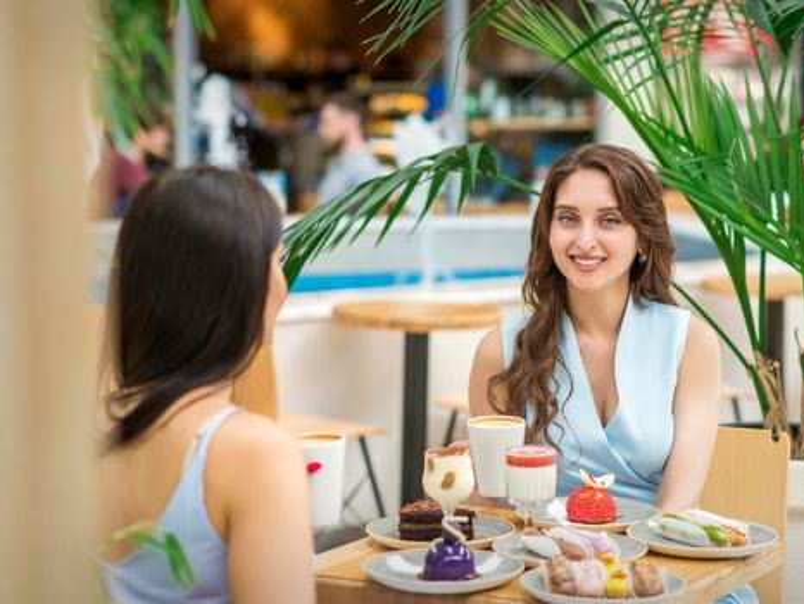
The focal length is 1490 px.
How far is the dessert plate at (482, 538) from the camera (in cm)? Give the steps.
Edges: (366, 534), (514, 530)
Actual span: about 23.9 cm
Span in the image = sqrt((514 - 366)^2 + (534 - 530)^2) = 148 px
Depth = focal length * actual span / span in the image = 1490 * 23.9 / 148 = 240.6 cm
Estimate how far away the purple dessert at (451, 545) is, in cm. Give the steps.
Edges: (450, 514), (450, 581)
Actual span: about 9.5 cm
Span in the image = 581 - 514 = 67 px
Depth = focal length * actual span / span in the image = 1490 * 9.5 / 67 = 211.3 cm
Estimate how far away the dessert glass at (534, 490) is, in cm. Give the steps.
Edges: (532, 445), (532, 526)
Actual span: about 12.6 cm
Span in the image = 526 - 445 = 81 px
Depth = focal length * actual span / span in the image = 1490 * 12.6 / 81 = 231.8 cm
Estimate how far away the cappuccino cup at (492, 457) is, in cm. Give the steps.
Edges: (496, 415), (496, 498)
Actual span: about 13.3 cm
Span in the image = 498 - 415 = 83 px
Depth = focal length * actual span / span in the image = 1490 * 13.3 / 83 = 238.8 cm
